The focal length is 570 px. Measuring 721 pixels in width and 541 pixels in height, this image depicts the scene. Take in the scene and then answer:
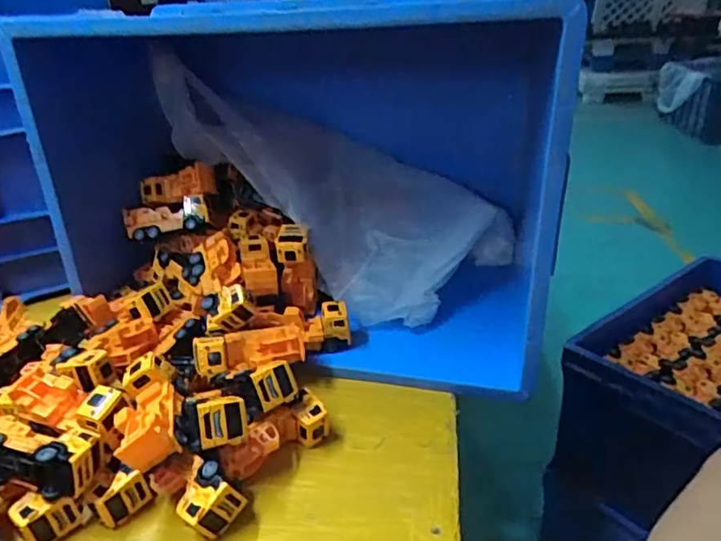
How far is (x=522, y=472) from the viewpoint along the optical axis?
126.8 cm

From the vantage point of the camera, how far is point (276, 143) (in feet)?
2.222

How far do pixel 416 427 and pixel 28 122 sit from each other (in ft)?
1.567

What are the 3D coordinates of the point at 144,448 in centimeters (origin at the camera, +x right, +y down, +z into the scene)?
(-15.9, 13.1, 41.4)

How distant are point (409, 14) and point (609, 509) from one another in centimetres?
82.3

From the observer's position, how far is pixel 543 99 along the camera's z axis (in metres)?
0.672

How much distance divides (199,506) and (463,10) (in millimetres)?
417

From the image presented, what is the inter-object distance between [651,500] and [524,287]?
1.337 feet

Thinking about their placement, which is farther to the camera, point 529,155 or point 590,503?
point 590,503

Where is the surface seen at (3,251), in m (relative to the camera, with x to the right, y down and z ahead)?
(-0.463, -0.025, 0.720)

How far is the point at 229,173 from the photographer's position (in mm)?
730

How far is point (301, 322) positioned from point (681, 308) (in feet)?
2.664

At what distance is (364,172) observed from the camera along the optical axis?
0.731 meters

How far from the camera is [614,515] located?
2.997ft

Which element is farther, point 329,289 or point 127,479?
point 329,289

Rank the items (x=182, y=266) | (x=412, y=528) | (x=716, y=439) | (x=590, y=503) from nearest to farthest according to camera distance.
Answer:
(x=412, y=528) → (x=182, y=266) → (x=716, y=439) → (x=590, y=503)

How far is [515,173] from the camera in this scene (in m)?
0.755

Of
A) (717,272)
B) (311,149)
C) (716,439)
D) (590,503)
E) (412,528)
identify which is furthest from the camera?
(717,272)

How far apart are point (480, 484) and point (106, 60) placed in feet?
3.552

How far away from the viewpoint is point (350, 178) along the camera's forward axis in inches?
28.45

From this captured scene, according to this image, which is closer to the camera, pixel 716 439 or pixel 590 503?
pixel 716 439

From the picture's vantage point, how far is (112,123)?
74.2 cm

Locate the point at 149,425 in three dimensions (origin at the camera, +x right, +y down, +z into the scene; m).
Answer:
(-0.157, 0.115, 0.419)
